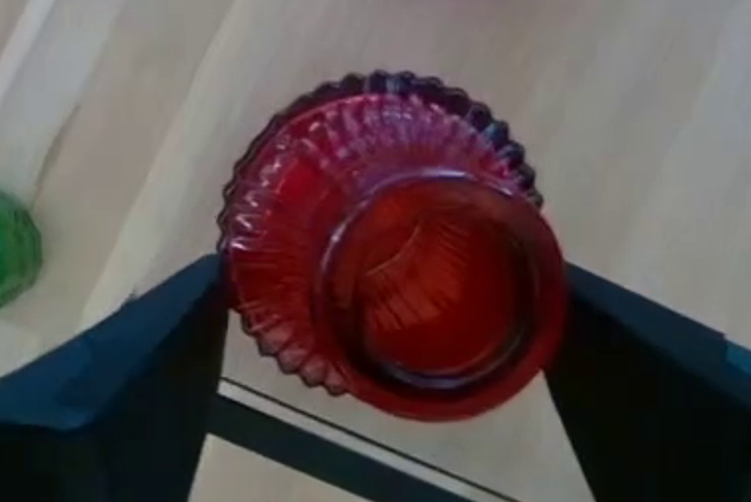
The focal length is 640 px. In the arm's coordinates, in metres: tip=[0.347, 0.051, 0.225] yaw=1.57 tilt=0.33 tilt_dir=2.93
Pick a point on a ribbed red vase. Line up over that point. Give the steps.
Ribbed red vase: at (387, 245)
Going straight down, the gripper lands at: (376, 280)
Error right in the picture ≈ -0.001 m
Error up in the picture ≈ 0.009 m
Picture right, in the arm's axes = (cos(yaw), sin(yaw)) = (cos(1.57), sin(1.57)) = (0.001, 1.000)
Picture up, in the arm's axes = (-sin(yaw), cos(yaw)) = (-1.000, 0.001)
Move = error right · picture right + error up · picture up = -0.001 · (0.001, 1.000) + 0.009 · (-1.000, 0.001) = (-0.009, -0.001) m
Goal = tip + move = (0.347, 0.051) + (-0.009, -0.001) = (0.338, 0.050) m
Distance to move = √((-0.009)² + (-0.001)²) = 0.009 m
Lined up before the move (within 0.02 m)? 0.009 < 0.02, so yes
